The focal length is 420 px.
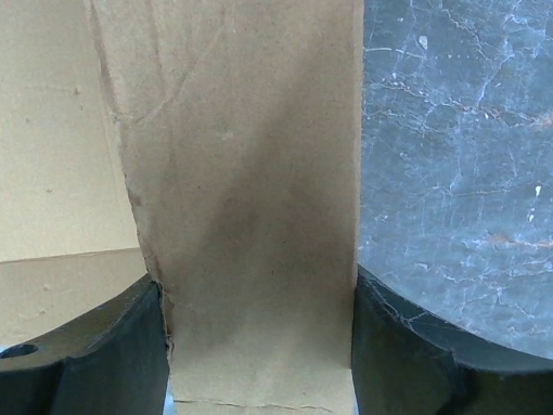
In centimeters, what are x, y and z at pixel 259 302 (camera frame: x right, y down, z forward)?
(-0.5, 2.7, 12.0)

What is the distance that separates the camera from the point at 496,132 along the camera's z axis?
0.316 meters

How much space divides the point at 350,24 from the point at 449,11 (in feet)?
0.722

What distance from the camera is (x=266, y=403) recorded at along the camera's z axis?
0.436 feet

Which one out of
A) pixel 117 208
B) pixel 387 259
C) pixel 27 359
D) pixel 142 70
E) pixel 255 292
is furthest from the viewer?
pixel 387 259

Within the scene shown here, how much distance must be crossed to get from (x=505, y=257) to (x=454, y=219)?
0.070 meters

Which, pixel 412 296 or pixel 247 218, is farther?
pixel 412 296

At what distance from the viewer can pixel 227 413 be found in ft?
0.436

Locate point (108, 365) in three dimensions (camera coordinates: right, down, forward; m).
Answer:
(-0.031, 0.029, 0.075)

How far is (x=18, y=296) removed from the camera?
10.88 inches

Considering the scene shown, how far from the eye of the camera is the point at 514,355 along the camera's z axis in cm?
7.1

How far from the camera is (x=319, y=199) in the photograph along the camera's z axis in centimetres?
11.0

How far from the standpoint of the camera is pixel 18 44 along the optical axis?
225mm

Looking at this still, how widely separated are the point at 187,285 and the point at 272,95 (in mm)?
56

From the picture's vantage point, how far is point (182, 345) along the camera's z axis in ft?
0.403

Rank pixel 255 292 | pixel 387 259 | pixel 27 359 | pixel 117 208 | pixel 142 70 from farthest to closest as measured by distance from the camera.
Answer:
pixel 387 259 > pixel 117 208 > pixel 255 292 > pixel 142 70 > pixel 27 359

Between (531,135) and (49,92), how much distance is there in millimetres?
332

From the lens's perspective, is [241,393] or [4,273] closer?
[241,393]

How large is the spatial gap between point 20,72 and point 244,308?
0.660 feet

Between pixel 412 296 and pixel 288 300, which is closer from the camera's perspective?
pixel 288 300

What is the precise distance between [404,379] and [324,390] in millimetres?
60

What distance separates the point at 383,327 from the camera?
94 millimetres

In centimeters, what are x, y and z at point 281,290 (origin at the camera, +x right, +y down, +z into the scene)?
(0.1, 2.4, 11.9)
